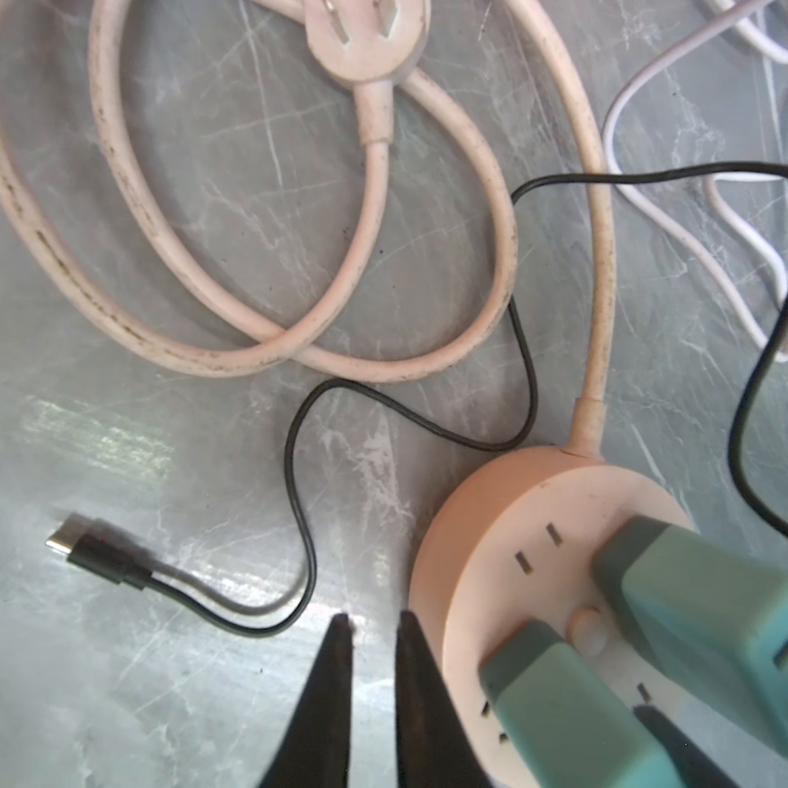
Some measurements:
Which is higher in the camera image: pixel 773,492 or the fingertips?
Pixel 773,492.
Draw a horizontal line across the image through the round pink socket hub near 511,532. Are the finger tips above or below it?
Below.
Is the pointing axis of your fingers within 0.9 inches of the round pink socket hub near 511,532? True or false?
False.
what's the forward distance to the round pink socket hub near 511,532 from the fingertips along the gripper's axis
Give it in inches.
1.4
